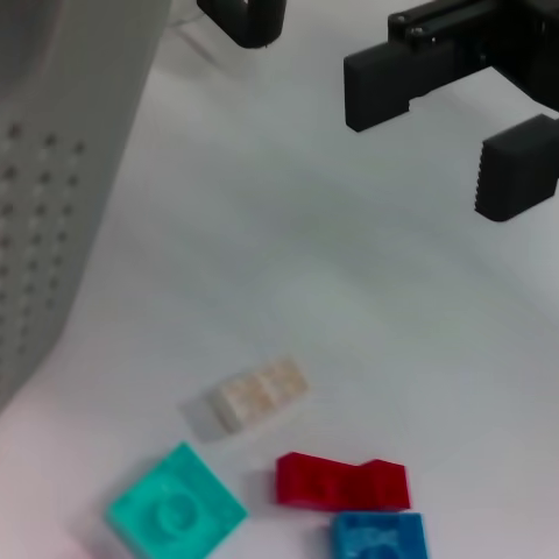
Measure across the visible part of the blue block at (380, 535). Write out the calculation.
Physical size ≈ 3.4 cm
Edge pixels: (330, 535), (424, 535)
Size in the image = 424 - 330 = 94 px
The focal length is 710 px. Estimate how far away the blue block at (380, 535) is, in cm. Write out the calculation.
Depth = focal length * physical size / size in the image = 710 * 3.4 / 94 = 25.7 cm
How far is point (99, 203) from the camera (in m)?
0.173
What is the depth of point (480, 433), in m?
0.291
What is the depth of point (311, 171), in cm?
33.2
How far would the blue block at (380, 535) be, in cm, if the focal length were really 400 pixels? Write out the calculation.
Depth = focal length * physical size / size in the image = 400 * 3.4 / 94 = 14.5 cm
